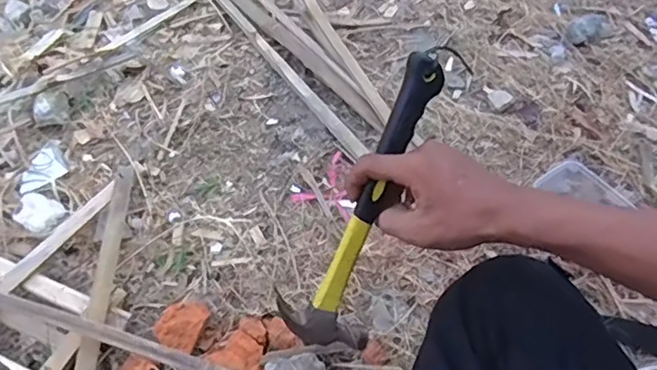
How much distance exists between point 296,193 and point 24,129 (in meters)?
0.371

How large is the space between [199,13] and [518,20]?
1.554 ft

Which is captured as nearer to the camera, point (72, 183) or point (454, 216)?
point (454, 216)

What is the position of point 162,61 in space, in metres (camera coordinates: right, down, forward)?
(-0.235, -0.174, 0.791)

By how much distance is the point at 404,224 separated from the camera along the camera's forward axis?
42.7 cm

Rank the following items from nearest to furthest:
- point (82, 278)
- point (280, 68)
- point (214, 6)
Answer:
point (82, 278) < point (280, 68) < point (214, 6)

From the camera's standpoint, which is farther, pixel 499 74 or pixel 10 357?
pixel 499 74

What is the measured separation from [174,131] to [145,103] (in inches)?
2.54

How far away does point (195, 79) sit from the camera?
77.5 cm

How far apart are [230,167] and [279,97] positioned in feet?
0.420

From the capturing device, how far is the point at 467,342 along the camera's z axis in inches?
17.58

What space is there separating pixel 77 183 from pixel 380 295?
0.396 m

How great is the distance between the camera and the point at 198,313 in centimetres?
56.7

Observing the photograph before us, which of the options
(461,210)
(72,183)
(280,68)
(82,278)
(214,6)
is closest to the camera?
(461,210)

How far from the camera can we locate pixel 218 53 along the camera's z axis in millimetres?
802

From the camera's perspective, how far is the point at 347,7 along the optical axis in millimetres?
864

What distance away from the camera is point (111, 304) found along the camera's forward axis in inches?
22.37

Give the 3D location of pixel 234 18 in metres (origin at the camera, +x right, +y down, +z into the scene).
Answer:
(-0.137, -0.242, 0.817)

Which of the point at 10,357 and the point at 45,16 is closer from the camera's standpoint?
the point at 10,357

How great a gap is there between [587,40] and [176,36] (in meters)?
0.584

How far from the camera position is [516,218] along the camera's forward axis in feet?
1.312

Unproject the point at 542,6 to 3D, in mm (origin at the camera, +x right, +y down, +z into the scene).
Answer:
(322, -268, 845)

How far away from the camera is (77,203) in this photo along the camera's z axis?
673 mm
